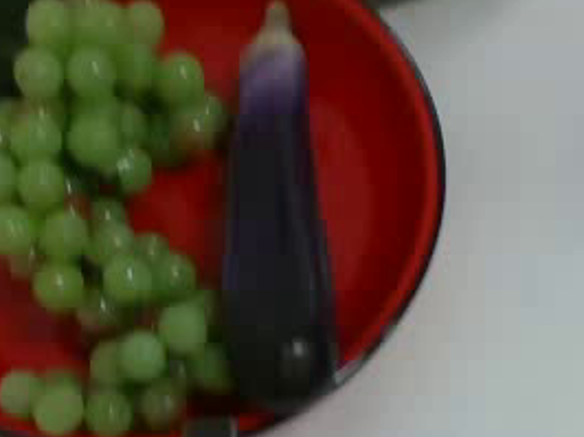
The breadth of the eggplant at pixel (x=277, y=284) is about 3.6 centimeters.
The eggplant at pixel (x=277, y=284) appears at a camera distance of 48.7 centimeters.
